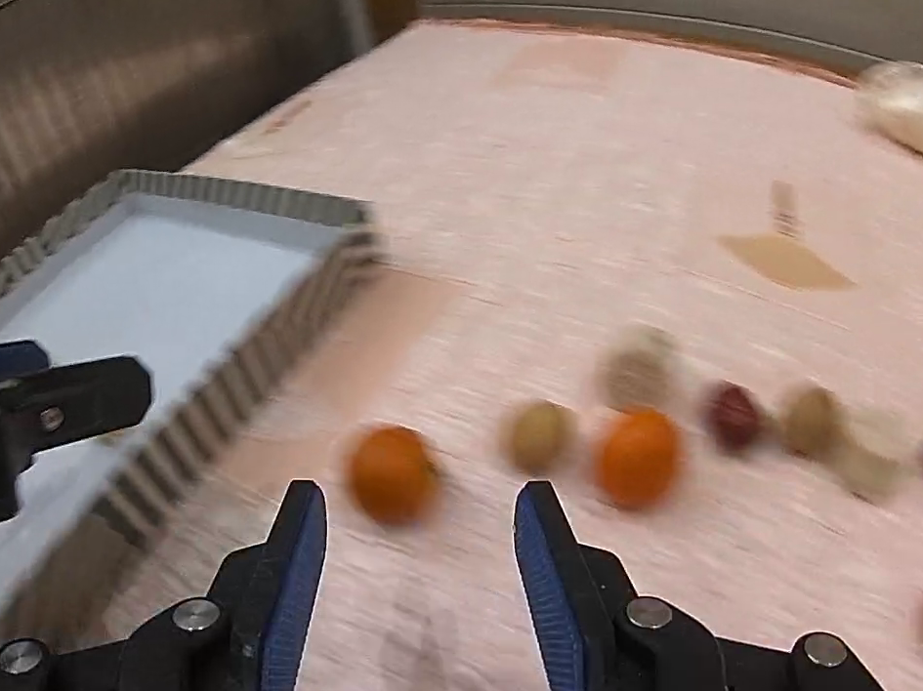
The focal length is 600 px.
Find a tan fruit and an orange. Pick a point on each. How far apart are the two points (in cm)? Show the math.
Tan fruit: pixel (537, 435), depth ≈ 19.4 cm
Orange: pixel (392, 472), depth ≈ 18.4 cm
Offset across the image ≈ 4.9 cm
Depth offset = 19.4 - 18.4 = 1.0 cm
Total distance = sqrt(offset across the image^2 + depth offset^2) = sqrt(4.9^2 + 1.0^2) = 5.0 cm
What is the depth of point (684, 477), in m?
0.191
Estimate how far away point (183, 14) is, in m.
0.534
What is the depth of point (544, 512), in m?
0.110
